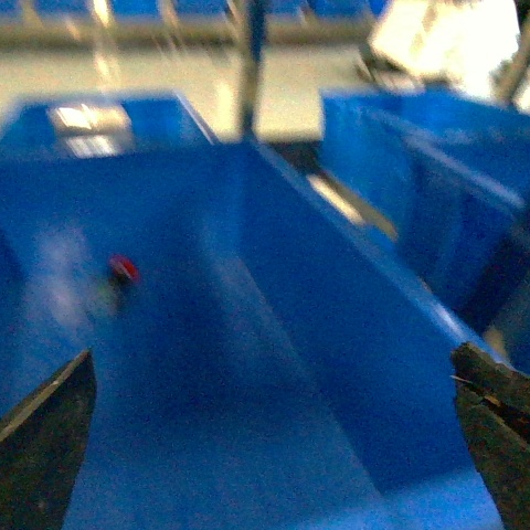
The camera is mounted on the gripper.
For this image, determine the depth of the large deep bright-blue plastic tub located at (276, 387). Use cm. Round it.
Around 45cm.
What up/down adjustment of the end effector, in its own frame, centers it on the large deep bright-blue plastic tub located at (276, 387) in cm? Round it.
Down 26cm.
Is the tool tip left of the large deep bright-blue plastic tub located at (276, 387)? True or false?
True.
